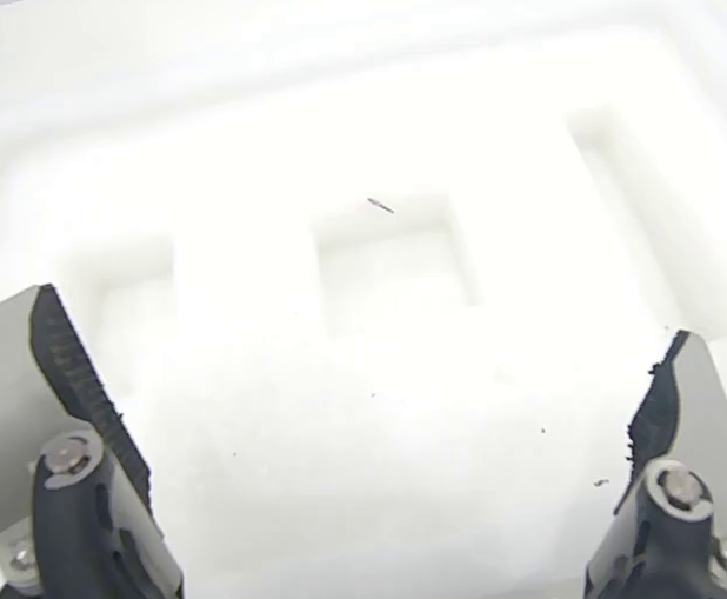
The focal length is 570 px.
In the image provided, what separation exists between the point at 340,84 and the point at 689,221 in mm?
149

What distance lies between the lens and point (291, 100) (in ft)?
0.74

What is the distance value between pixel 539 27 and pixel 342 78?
102 mm

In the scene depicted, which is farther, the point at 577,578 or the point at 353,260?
the point at 353,260

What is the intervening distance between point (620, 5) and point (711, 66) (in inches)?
2.25

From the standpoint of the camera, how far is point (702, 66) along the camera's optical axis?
0.809ft

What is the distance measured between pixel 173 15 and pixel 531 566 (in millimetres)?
313

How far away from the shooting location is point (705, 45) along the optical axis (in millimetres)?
253

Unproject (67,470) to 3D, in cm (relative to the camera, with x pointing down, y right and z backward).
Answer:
(2.6, -4.5, -8.5)

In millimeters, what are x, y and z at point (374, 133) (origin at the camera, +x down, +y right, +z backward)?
(-65, 4, -222)

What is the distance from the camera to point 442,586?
0.15m

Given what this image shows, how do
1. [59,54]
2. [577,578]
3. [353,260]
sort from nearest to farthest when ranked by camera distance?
[577,578], [353,260], [59,54]

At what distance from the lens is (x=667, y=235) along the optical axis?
20.8 cm

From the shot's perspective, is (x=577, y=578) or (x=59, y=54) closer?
(x=577, y=578)

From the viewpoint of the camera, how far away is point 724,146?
0.22 m

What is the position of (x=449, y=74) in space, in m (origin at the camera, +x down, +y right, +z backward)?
(-0.096, 0.037, -0.239)

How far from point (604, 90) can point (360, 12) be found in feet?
0.43

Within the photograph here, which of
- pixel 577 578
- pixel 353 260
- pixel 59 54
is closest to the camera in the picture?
pixel 577 578

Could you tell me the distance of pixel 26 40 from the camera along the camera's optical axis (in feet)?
1.01

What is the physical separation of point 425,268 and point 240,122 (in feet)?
0.30

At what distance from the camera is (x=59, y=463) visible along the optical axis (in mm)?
86

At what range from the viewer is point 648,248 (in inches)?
8.22
